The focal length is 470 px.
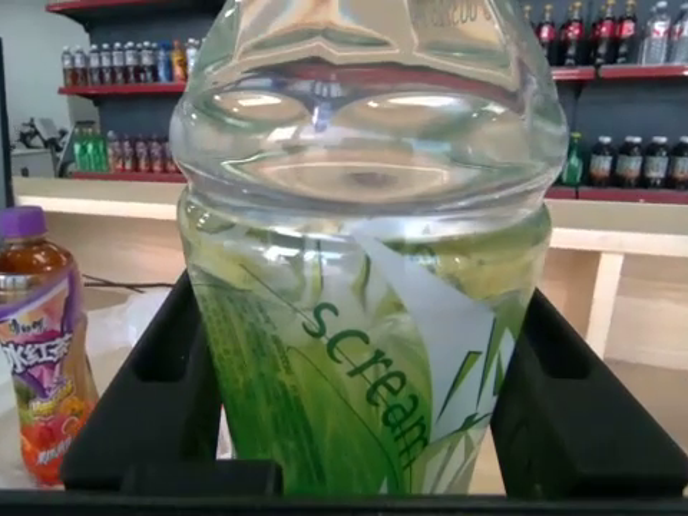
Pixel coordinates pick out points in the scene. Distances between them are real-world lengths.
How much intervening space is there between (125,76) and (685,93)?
2116 mm

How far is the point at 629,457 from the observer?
6.9 centimetres

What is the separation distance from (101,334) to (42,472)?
0.431 ft

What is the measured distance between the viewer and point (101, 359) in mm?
452

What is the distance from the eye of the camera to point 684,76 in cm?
165.9

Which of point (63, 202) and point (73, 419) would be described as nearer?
point (73, 419)

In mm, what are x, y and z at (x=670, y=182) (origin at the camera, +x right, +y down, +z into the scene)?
(1094, -254, 1638)

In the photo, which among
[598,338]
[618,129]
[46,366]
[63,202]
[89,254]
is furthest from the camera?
[618,129]

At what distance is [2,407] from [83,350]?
138 millimetres

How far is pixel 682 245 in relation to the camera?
1.344 ft

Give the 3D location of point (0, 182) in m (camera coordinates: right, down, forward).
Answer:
(-0.438, -0.096, 0.571)

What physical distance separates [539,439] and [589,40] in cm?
190.3

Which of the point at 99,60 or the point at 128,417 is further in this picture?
the point at 99,60

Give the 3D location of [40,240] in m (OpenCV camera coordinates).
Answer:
(-0.217, -0.013, 0.323)

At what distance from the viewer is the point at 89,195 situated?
0.589 m

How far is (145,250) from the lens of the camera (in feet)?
2.259

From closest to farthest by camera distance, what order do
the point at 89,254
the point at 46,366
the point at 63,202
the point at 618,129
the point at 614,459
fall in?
the point at 614,459 → the point at 46,366 → the point at 63,202 → the point at 89,254 → the point at 618,129

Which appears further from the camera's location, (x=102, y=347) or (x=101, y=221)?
(x=101, y=221)

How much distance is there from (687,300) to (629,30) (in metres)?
1.440

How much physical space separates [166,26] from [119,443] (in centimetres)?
237.5

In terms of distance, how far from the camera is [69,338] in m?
0.334

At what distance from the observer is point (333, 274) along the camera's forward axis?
0.233ft

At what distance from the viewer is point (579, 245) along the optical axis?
42.7 centimetres
